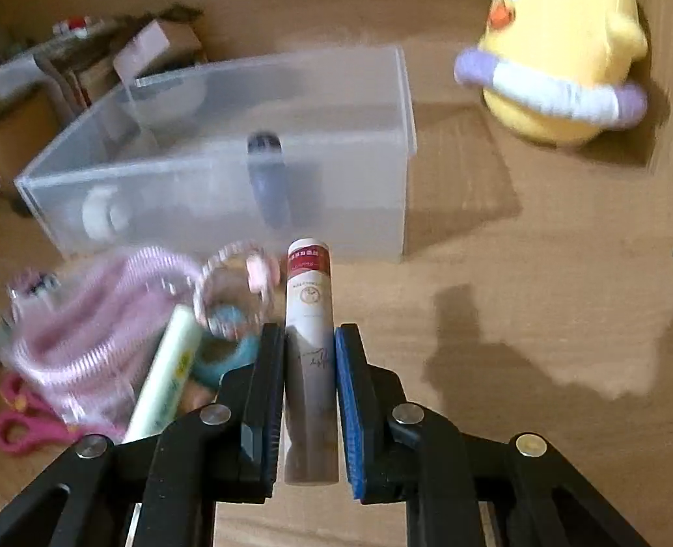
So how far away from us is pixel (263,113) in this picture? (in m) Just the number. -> 0.326
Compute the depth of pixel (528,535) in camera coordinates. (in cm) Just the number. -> 5.0
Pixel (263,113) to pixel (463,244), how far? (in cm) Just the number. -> 20.8
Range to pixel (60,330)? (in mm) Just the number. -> 167
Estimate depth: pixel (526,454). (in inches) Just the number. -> 2.6
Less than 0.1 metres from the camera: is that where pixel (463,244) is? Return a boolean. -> False
